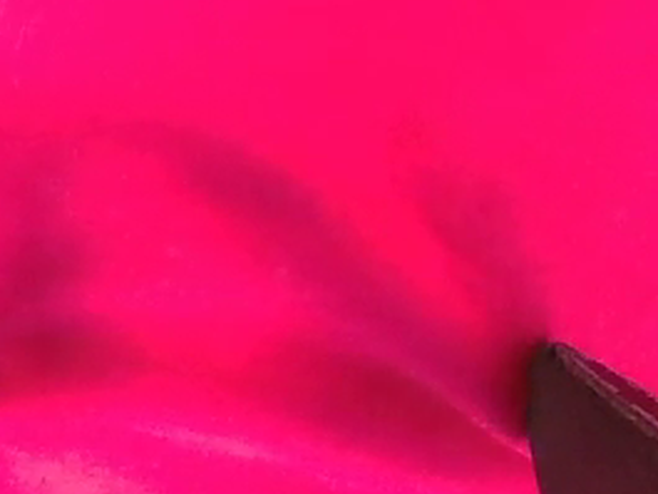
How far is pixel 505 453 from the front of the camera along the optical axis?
0.154 m

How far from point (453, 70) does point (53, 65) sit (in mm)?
53

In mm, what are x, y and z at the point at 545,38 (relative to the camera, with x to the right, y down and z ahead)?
(28, -27, 128)

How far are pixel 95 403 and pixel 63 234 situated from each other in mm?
28

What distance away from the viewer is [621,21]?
12.7 cm

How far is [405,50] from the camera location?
0.421 feet

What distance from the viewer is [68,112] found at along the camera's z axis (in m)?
0.130

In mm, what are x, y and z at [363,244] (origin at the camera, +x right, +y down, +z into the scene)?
(5, 0, 138)

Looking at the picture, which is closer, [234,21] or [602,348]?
[234,21]

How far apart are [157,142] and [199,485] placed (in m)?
0.059

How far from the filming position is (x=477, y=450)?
154 mm

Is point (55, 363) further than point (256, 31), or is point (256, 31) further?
point (55, 363)

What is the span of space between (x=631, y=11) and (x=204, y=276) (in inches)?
2.68

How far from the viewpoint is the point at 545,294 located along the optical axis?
0.144m

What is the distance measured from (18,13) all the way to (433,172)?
0.194ft

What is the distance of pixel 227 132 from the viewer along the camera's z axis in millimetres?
132

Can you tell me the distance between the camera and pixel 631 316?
0.146 m

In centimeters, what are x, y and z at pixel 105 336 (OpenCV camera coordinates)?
(-3.4, 1.3, 14.5)

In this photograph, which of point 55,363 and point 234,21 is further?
point 55,363

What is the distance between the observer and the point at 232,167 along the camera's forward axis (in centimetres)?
13.4

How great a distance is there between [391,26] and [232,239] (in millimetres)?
37
